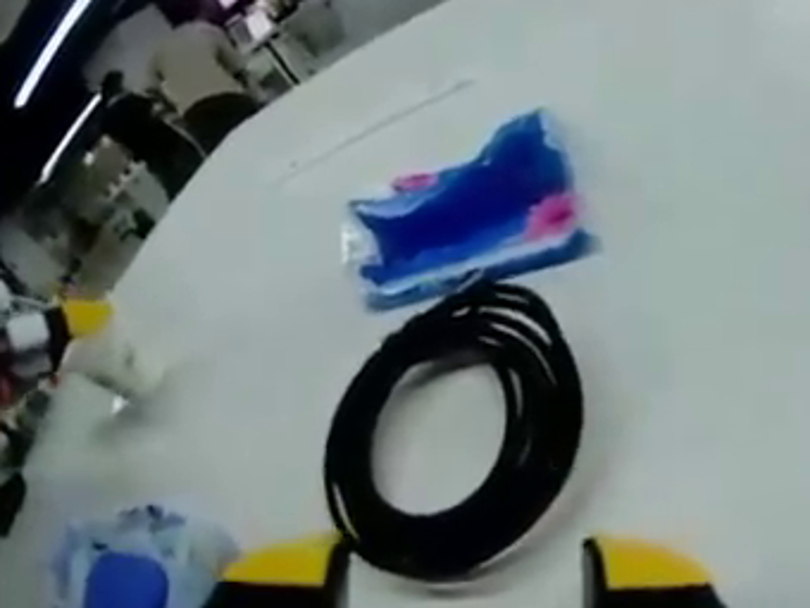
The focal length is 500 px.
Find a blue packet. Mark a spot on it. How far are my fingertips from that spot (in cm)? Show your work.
Where the fingertips would meet: pixel (501, 526), depth ≈ 12.8 cm
Blue packet: pixel (472, 211), depth ≈ 25.9 cm
Ahead = object depth − fingertip depth = 25.9 − 12.8 = 13.1 cm
Right of the fingertips ≈ -0.5 cm
Down from the fingertips ≈ -11.4 cm
Distance = √(ahead² + right² + down²) = √(13.1² + (-0.5)² + (-11.4)²) = 17.4 cm
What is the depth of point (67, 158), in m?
4.017
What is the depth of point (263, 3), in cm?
293.1
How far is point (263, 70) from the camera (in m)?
3.264
